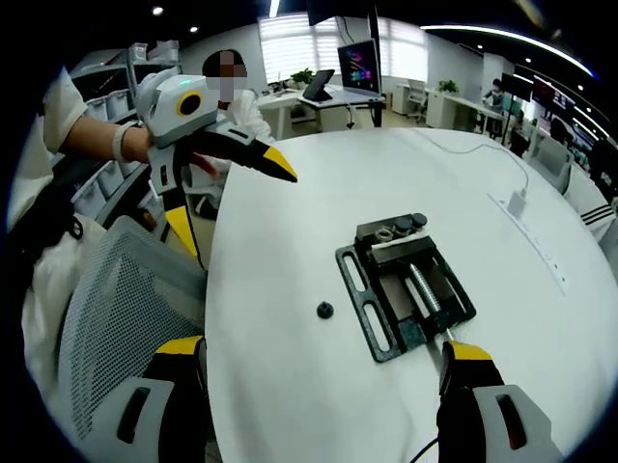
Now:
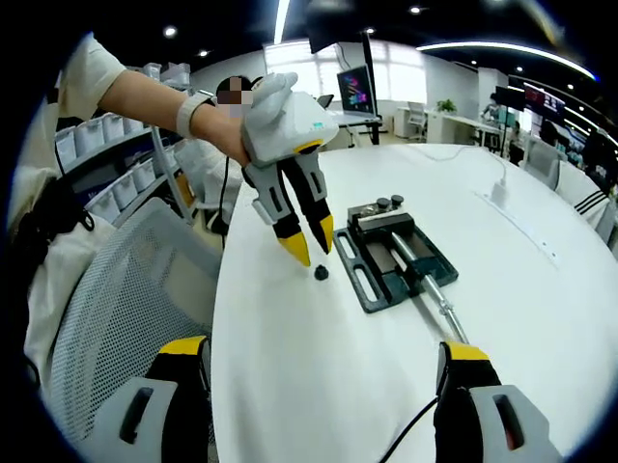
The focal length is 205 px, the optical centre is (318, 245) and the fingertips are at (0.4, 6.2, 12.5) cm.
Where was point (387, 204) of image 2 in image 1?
[407, 228]
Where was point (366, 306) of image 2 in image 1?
[377, 356]
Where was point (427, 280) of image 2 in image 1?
[446, 329]
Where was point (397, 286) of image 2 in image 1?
[413, 338]
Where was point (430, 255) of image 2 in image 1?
[450, 292]
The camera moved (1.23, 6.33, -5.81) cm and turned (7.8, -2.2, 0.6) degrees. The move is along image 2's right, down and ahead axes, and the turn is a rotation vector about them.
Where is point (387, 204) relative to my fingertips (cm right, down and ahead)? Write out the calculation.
Match in image 1: (407, 228)
Lens distortion: small
With the camera's turn undone = (407, 228) rotated by (-7.8, 2.2, -0.6) degrees = (416, 255)
Disparity in y = 255 - 204 = 51 px
Pixels from centre = 255 - 245 = 10 px
Depth = (focal length * move down - pixels from centre * move ahead) / disparity = (205 * 6.33 - 10 * (-5.81)) / 51 = (1297.65 - (-58.1)) / 51 = 1355.75 / 51 = 26.6 cm
Right of the camera: about 9.5 cm
Down from the camera: about -5.6 cm
From the fingertips = (right, down, depth) - fingertips = (9.5, -5.6, 26.6) - (0.4, 6.2, 12.5) = (9.1, -11.8, 14.1) cm
Would the fingertips close on that exact spot? no
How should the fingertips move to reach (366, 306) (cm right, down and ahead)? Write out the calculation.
Match in image 1: (377, 356)
Lens distortion: too large to triangulate
Depth: about 21.2 cm
Right of the camera: about 5.2 cm
Down from the camera: about 6.6 cm
From the fingertips = (right, down, depth) - fingertips = (5.2, 6.6, 21.2) - (0.4, 6.2, 12.5) = (4.8, 0.4, 8.7) cm
Would the fingertips close on that exact spot? no
